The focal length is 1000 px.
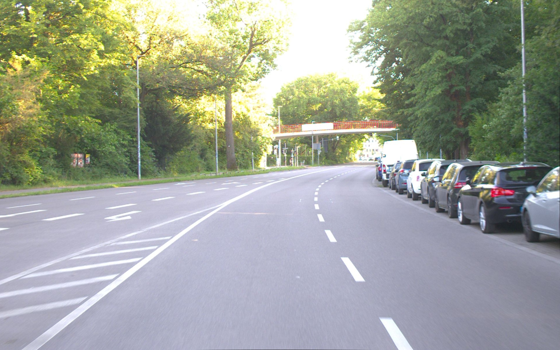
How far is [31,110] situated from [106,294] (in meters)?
36.0

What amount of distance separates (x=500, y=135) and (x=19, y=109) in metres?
20.4

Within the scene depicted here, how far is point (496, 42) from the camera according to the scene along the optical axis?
58819 millimetres

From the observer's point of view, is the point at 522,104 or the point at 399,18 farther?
the point at 399,18

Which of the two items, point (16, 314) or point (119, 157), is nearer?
point (16, 314)

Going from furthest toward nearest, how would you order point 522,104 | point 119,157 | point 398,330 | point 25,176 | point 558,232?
1. point 119,157
2. point 25,176
3. point 522,104
4. point 558,232
5. point 398,330

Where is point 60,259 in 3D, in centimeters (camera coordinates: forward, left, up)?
(1561, 340, -136)

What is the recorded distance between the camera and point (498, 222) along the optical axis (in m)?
20.3

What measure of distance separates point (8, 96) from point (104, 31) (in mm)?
10812

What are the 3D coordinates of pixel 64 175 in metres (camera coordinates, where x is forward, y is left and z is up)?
(54.76, 11.68, -0.24)

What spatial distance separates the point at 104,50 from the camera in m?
56.1

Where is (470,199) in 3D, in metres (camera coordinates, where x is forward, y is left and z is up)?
(23.87, -4.60, -0.66)

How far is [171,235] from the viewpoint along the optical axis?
66.3 ft

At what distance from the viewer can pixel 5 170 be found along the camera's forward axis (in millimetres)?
46468

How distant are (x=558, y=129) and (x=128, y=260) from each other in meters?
21.3

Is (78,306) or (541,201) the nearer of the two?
(78,306)

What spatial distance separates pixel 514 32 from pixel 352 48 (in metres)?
13.3

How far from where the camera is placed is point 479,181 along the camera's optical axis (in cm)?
2230

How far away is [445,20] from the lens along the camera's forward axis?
58930mm

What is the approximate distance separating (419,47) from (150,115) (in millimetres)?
19768

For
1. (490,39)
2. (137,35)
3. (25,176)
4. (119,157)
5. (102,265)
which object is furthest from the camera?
(137,35)

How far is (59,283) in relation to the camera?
1264 centimetres

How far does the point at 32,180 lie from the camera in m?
51.0
